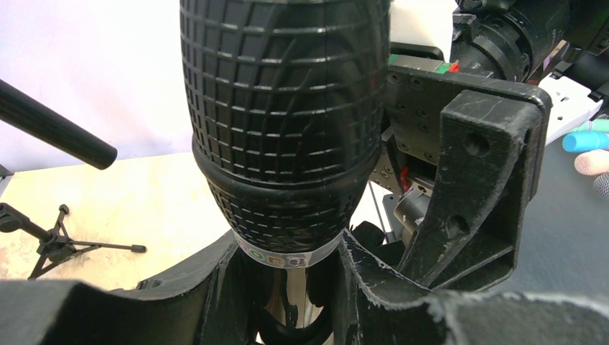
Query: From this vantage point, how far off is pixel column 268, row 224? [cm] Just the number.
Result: 7.6
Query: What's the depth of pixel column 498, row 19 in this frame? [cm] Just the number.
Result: 14.4
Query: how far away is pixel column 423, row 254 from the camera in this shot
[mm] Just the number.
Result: 124
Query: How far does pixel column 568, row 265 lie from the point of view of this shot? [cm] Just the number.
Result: 47.7
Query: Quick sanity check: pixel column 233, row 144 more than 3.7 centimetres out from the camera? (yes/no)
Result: yes
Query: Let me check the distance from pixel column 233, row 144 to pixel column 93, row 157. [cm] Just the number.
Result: 41.7
